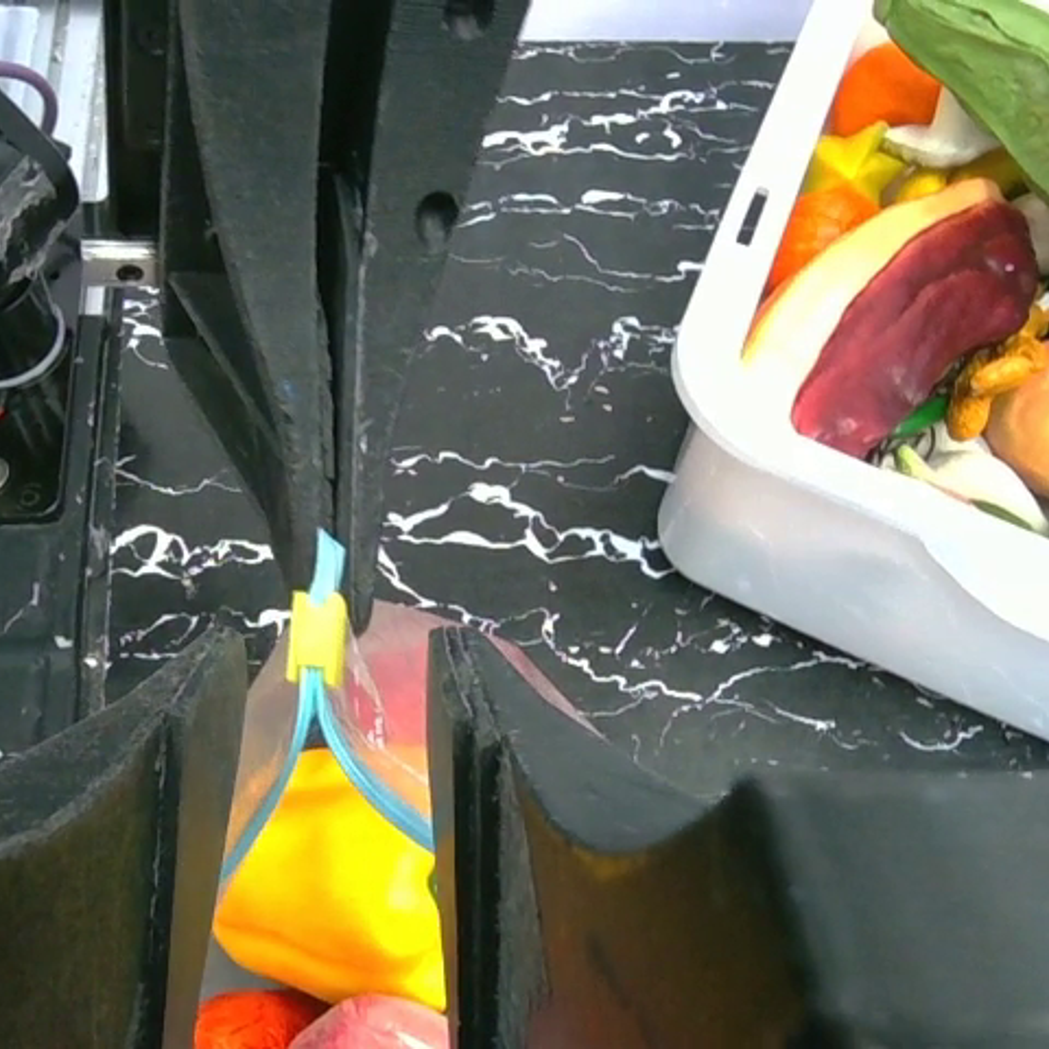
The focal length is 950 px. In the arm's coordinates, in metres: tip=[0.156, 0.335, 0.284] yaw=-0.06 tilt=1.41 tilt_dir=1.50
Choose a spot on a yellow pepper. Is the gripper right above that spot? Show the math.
Yellow pepper: pixel (328, 923)
Where the gripper would land: (323, 825)
Offset right in the picture: about 0.002 m
Offset up in the picture: about -0.024 m
Picture right, in the arm's axes = (cos(yaw), sin(yaw)) = (cos(-0.06), sin(-0.06)) = (0.998, -0.060)
Picture up, in the arm's axes = (-sin(yaw), cos(yaw)) = (0.060, 0.998)
Move = offset right * picture right + offset up * picture up = 0.002 * (0.998, -0.060) + (-0.024) * (0.060, 0.998) = (0.001, -0.024) m
New position = tip + move = (0.156, 0.335) + (0.001, -0.024) = (0.157, 0.311) m
Length of the move = sqrt(0.001^2 + (-0.024)^2) = 0.024 m
Lined up (within 0.02 m)? 0.024 >= 0.02, so no
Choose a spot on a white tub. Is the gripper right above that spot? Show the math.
White tub: pixel (1030, 632)
Where the gripper would land: (323, 825)
Offset right in the picture: about 0.245 m
Offset up in the picture: about 0.072 m
Picture right, in the arm's axes = (cos(yaw), sin(yaw)) = (cos(-0.06), sin(-0.06)) = (0.998, -0.060)
Picture up, in the arm's axes = (-sin(yaw), cos(yaw)) = (0.060, 0.998)
Move = offset right * picture right + offset up * picture up = 0.245 * (0.998, -0.060) + 0.072 * (0.060, 0.998) = (0.249, 0.057) m
New position = tip + move = (0.156, 0.335) + (0.249, 0.057) = (0.405, 0.392) m
Length of the move = sqrt(0.249^2 + 0.057^2) = 0.255 m
Lined up (within 0.02 m)? 0.255 >= 0.02, so no
